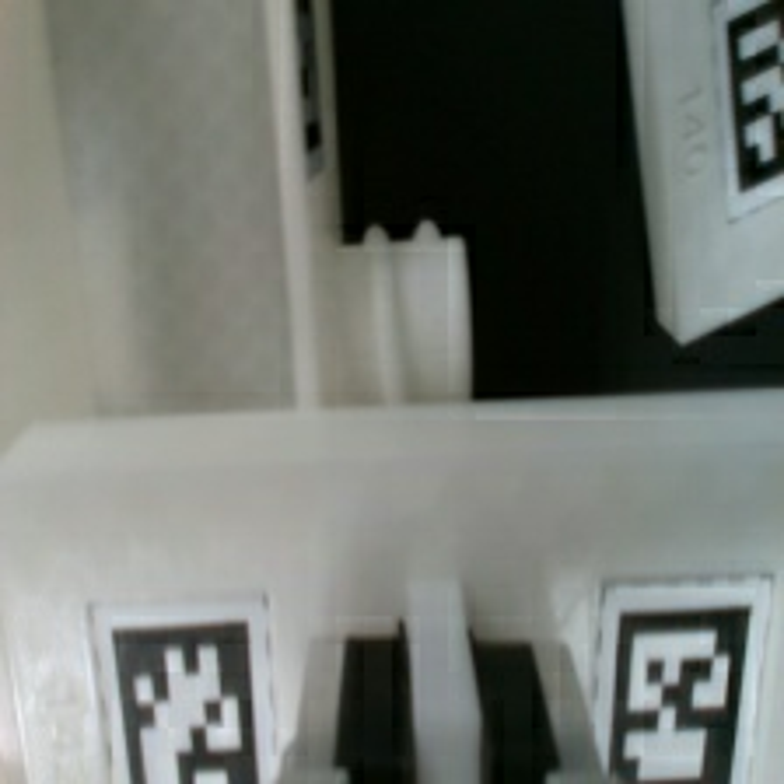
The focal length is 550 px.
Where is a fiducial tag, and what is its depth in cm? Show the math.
Pixel: (176, 701)
Edges: (106, 695), (267, 689)
Size in the image = √((267 - 106)² + (695 - 689)²) = 161 px
Actual size ≈ 2.2 cm
Distance = focal length × actual size / size in the image = 550 × 2.2 / 161 = 7.5 cm
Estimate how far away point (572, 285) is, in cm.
12.9
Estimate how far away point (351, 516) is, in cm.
7.2
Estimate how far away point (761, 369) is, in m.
0.132
